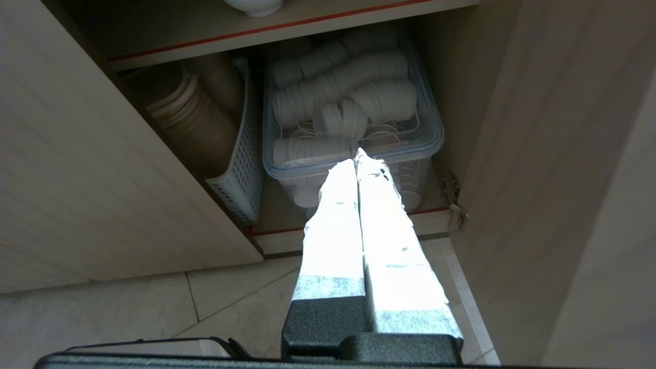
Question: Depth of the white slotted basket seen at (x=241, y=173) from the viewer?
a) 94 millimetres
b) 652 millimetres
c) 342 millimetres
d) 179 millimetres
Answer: b

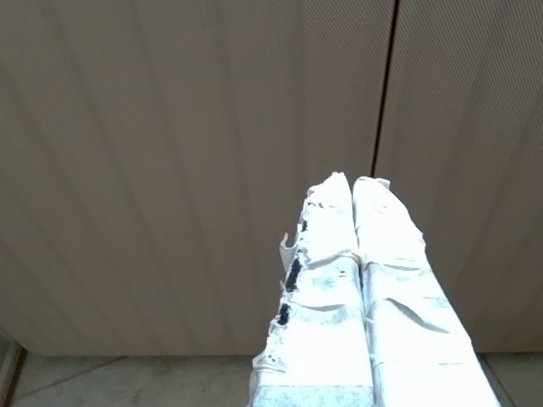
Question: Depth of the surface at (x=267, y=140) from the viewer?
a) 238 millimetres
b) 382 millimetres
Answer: b

